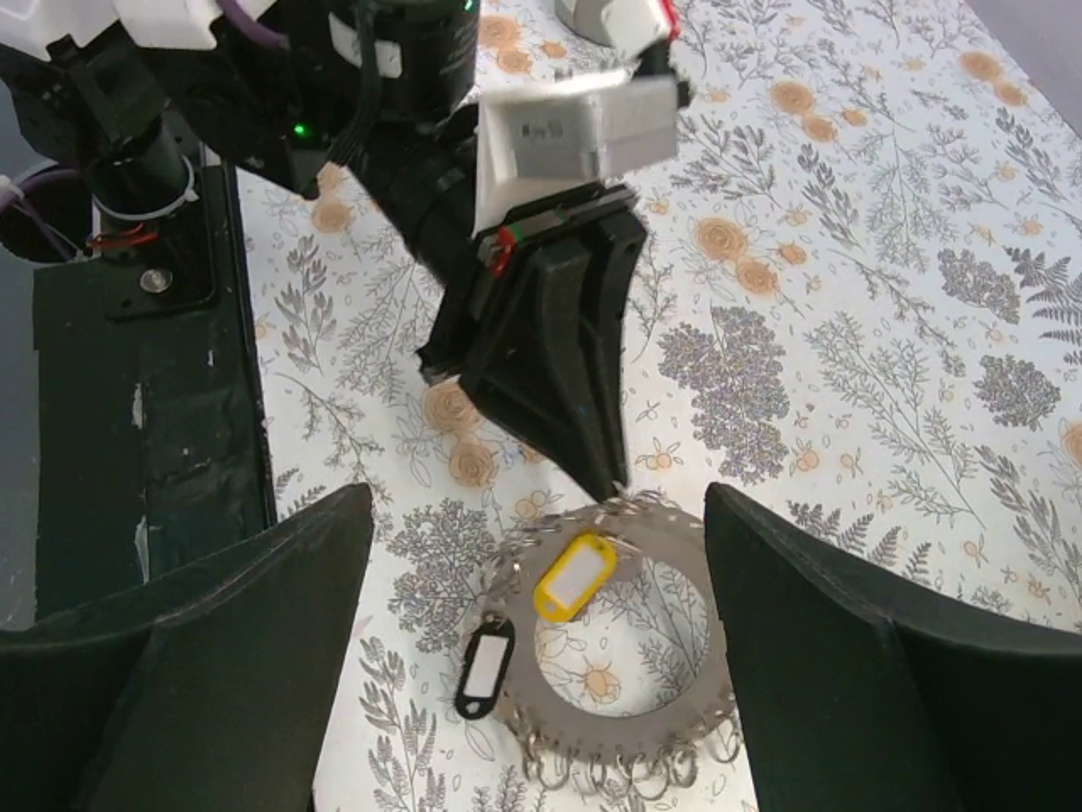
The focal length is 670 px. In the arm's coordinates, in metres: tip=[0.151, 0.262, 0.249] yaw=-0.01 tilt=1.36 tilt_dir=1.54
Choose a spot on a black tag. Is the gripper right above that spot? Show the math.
Black tag: at (486, 660)
Where the gripper would land: (507, 640)
Offset right in the image ≈ -0.011 m
Offset up in the image ≈ -0.009 m
Image right, in the arm's axes = (cos(yaw), sin(yaw)) = (cos(-0.01), sin(-0.01)) = (1.000, -0.010)
Image up, in the arm's axes = (-sin(yaw), cos(yaw)) = (0.010, 1.000)
Move = offset right × image right + offset up × image up = -0.011 × (1.000, -0.010) + (-0.009) × (0.010, 1.000) = (-0.011, -0.009) m
Goal = tip + move = (0.151, 0.262) + (-0.011, -0.009) = (0.140, 0.253) m
Length of the move = √((-0.011)² + (-0.009)²) = 0.014 m
Lined up (within 0.02 m)? 0.014 < 0.02, so yes
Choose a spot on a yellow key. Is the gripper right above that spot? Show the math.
Yellow key: at (587, 562)
Where the gripper would land: (507, 640)
Offset right in the image ≈ 0.041 m
Offset up in the image ≈ 0.039 m
Image right, in the arm's axes = (cos(yaw), sin(yaw)) = (cos(-0.01), sin(-0.01)) = (1.000, -0.010)
Image up, in the arm's axes = (-sin(yaw), cos(yaw)) = (0.010, 1.000)
Move = offset right × image right + offset up × image up = 0.041 × (1.000, -0.010) + 0.039 × (0.010, 1.000) = (0.041, 0.039) m
Goal = tip + move = (0.151, 0.262) + (0.041, 0.039) = (0.192, 0.301) m
Length of the move = √(0.041² + 0.039²) = 0.057 m
Lined up (within 0.02 m)? 0.057 ≥ 0.02, so no
